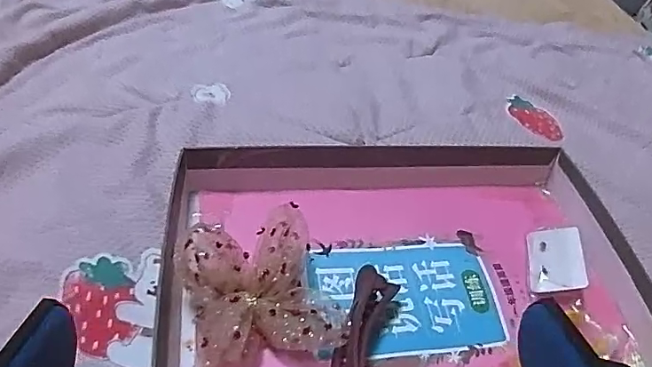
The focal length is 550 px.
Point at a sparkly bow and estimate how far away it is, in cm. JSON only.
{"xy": [264, 299], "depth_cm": 30.0}
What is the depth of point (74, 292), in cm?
30.4
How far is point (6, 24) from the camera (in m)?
0.54
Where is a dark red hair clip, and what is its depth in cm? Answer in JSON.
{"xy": [359, 361], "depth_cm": 26.5}
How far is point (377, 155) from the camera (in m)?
0.40
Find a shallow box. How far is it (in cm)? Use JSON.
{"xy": [615, 245], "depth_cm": 33.7}
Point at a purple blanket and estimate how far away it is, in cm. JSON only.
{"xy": [207, 54], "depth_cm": 53.2}
